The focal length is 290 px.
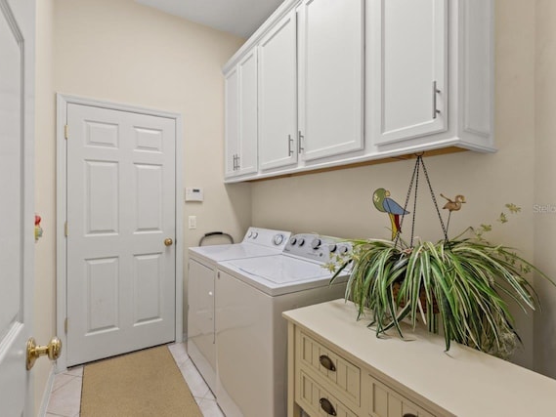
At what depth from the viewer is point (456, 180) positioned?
135cm

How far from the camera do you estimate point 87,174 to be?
7.23 feet

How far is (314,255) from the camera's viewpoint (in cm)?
184

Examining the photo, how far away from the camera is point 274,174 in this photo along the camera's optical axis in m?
2.08

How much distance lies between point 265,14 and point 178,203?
183 cm

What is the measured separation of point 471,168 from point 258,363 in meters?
1.28

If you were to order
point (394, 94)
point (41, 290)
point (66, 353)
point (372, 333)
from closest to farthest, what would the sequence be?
point (372, 333) < point (394, 94) < point (41, 290) < point (66, 353)

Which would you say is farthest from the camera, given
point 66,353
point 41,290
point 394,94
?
point 66,353

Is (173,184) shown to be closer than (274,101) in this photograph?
No

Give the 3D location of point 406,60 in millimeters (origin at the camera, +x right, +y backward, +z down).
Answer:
(517, -1209, -603)

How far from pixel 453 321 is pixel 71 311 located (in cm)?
248

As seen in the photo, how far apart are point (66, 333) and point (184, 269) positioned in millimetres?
962

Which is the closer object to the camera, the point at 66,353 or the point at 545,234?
the point at 545,234

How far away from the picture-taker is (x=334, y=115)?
1543mm

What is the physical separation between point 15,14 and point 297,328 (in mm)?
1195

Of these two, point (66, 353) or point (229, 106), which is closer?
point (66, 353)

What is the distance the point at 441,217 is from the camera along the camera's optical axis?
141cm

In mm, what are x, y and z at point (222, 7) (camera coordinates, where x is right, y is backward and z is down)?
(-475, -2452, -1699)

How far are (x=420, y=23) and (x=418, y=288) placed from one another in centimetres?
100

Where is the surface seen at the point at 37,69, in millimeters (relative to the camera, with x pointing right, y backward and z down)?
(-1280, -1505, -738)

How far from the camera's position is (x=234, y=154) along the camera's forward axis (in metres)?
2.62

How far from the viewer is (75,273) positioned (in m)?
2.17

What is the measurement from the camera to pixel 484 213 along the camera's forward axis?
1260mm
